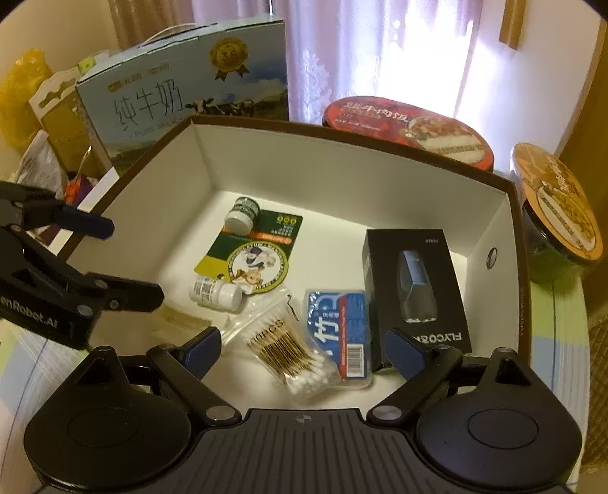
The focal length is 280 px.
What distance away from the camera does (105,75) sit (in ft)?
0.728

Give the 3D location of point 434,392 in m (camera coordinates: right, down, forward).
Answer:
(0.036, 0.035, 0.065)

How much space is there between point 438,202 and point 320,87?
106.5cm

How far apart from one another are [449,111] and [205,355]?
1.248m

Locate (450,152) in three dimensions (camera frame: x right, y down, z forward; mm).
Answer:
(154, -112, 248)

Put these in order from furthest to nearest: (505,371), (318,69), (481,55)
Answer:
1. (318,69)
2. (481,55)
3. (505,371)

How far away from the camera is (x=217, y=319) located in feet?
0.842

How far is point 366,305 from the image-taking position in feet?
0.752

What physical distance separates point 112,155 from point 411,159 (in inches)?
14.77

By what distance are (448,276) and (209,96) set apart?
336mm

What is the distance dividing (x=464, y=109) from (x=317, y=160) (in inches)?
41.02

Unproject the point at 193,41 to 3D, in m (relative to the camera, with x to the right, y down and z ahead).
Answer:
(-0.120, -0.250, 0.234)

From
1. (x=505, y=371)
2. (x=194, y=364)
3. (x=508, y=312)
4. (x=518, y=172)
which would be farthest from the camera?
(x=518, y=172)

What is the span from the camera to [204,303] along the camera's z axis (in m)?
0.254

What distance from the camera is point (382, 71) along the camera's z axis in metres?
0.903

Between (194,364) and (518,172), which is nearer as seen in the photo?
(194,364)

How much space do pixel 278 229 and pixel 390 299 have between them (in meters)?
0.149

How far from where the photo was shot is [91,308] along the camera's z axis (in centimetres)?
9.7

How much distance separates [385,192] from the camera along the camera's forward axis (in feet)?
0.840

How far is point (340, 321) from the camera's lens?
0.222m

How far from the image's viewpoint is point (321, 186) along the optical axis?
0.285 meters

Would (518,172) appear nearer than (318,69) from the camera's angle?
Yes

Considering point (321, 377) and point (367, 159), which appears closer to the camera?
point (321, 377)
